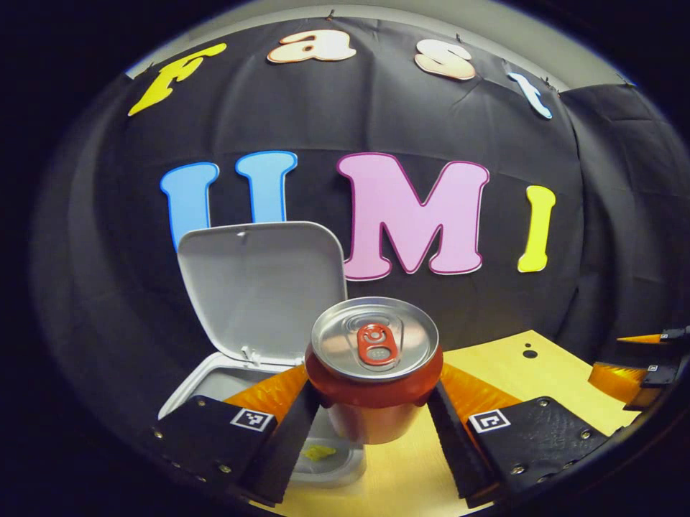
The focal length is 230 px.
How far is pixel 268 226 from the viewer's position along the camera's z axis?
0.202 metres

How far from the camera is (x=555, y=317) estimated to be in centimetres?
59.1

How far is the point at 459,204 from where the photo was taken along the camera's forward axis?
0.462 m

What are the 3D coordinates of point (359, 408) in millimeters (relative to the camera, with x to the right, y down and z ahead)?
(4, 68, 74)

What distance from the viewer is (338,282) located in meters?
0.223

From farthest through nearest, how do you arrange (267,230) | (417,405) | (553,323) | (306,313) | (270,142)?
(553,323) → (270,142) → (306,313) → (267,230) → (417,405)

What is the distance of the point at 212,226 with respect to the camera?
0.443m

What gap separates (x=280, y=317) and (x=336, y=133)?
41.3 centimetres

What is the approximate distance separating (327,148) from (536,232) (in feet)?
2.019

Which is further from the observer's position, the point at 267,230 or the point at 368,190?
the point at 368,190

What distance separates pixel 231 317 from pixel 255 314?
34 millimetres

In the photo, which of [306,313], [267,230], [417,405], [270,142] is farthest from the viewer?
[270,142]

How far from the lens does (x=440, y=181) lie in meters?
0.447

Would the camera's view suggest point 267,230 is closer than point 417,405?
No

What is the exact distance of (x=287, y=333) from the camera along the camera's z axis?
247 mm

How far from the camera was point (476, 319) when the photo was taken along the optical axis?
1.857 ft

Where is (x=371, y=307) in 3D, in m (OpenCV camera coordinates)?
(0.012, 0.026, 0.102)

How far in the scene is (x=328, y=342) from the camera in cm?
8.9

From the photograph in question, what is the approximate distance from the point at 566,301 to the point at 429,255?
699 millimetres

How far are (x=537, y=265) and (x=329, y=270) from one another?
667mm

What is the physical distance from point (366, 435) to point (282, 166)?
489 mm

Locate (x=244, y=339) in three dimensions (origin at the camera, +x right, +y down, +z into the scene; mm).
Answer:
(-129, 112, 252)

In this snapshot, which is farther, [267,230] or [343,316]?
[267,230]
